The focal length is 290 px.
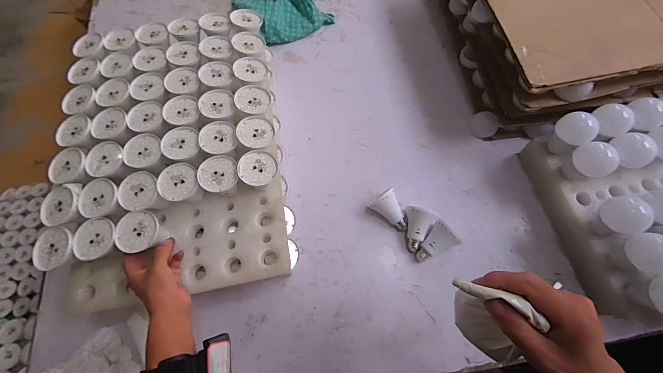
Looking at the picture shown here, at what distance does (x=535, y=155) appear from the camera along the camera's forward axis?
631 mm

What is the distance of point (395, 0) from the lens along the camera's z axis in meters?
0.887

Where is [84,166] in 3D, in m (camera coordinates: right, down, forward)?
(-0.421, -0.033, 0.492)

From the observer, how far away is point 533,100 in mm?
587

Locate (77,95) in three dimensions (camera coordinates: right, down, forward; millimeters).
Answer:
(-484, -174, 552)

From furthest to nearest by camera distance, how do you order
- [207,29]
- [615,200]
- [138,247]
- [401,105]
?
[401,105] → [207,29] → [615,200] → [138,247]

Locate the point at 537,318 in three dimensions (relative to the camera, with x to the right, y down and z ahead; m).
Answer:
(0.162, 0.103, 0.226)

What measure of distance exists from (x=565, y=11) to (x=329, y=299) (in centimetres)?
75.9

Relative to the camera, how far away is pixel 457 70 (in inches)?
30.71

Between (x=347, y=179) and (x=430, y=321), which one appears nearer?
(x=430, y=321)

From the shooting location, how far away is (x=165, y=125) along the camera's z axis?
517mm

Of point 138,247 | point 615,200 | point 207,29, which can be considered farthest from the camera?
point 207,29

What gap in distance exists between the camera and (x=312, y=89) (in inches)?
30.75

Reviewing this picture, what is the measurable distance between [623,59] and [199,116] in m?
0.788

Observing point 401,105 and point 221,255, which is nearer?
point 221,255

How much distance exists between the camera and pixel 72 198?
1.541ft

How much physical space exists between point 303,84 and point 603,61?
635 mm

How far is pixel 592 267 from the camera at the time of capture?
544 millimetres

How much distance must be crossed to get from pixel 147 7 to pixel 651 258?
1343mm

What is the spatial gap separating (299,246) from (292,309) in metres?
0.125

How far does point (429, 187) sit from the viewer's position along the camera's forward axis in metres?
0.659

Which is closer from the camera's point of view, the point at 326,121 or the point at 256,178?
the point at 256,178

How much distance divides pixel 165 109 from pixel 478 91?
2.370 ft
